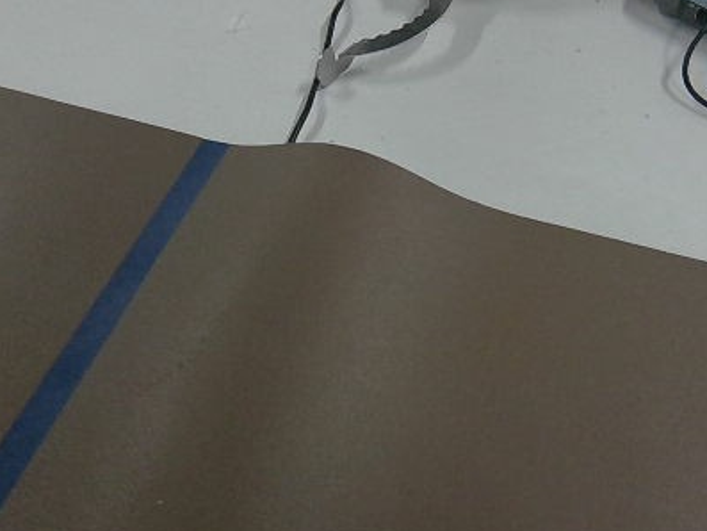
Query: Which is nearest the camera out of pixel column 228, row 228 and pixel column 519, row 469?
Result: Pixel column 519, row 469, it seems.
Query: Less than 32 cm from the camera: is that where pixel column 481, row 346 is? Answer yes or no.
Result: Yes.
Query: Depth estimate for pixel column 162, row 50, please.
Result: It's about 49.0 cm away.
Query: Need to know the nearer one: pixel column 205, row 416 or pixel column 650, row 227.
Result: The closer one is pixel column 205, row 416.
